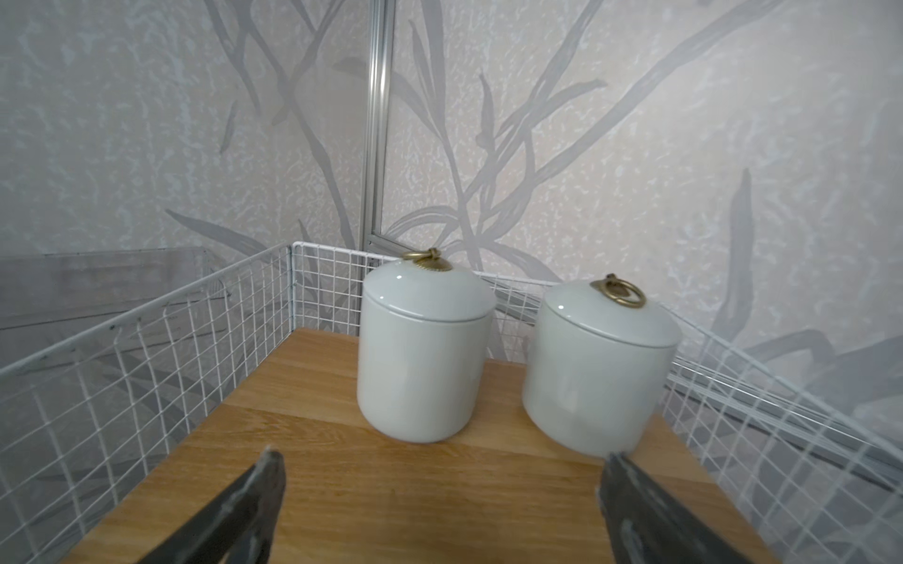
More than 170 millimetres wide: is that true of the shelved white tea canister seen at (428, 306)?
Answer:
No
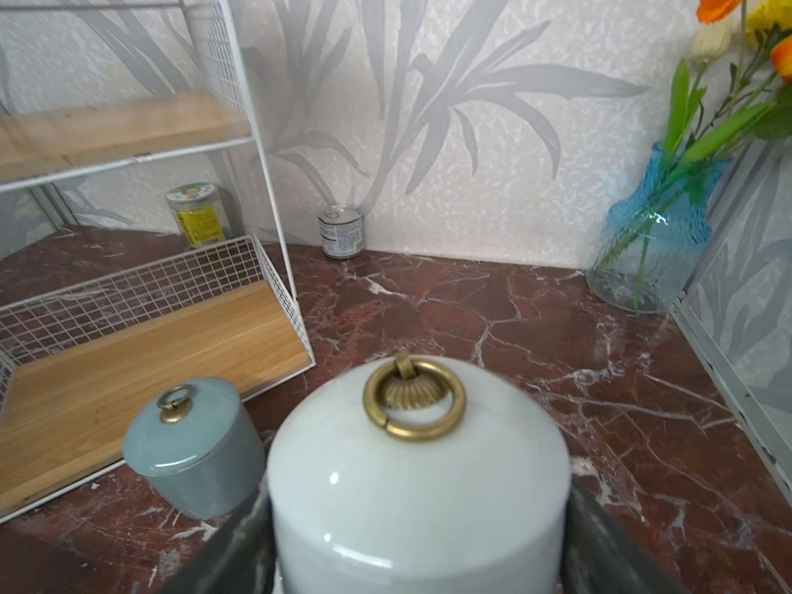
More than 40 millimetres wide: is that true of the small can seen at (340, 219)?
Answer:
Yes
